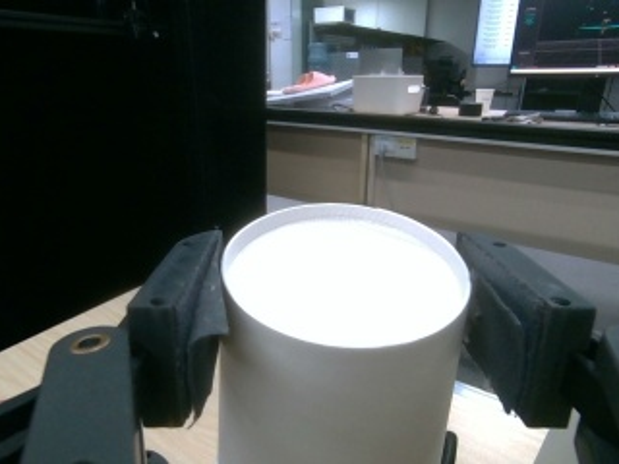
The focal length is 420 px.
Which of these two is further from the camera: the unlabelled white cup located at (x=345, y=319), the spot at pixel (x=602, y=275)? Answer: The farther one is the spot at pixel (x=602, y=275).
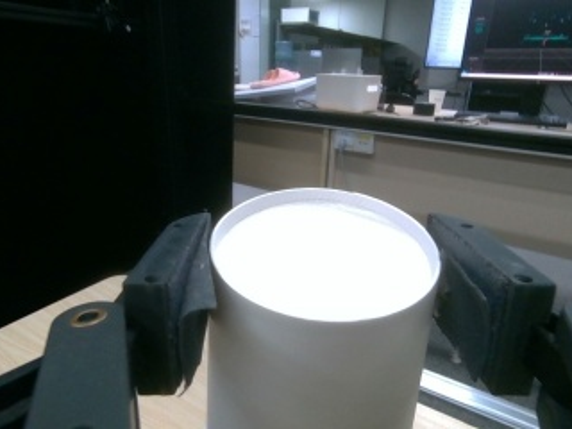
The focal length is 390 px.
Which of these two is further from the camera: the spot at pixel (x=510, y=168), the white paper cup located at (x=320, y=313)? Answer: The farther one is the spot at pixel (x=510, y=168).
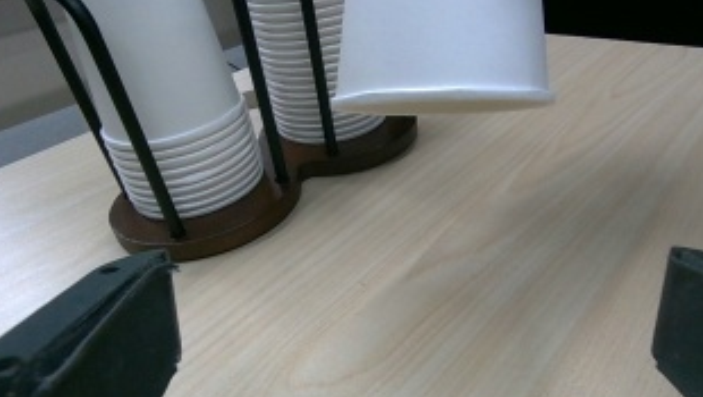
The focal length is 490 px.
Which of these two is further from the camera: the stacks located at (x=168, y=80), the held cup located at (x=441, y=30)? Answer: The farther one is the stacks.
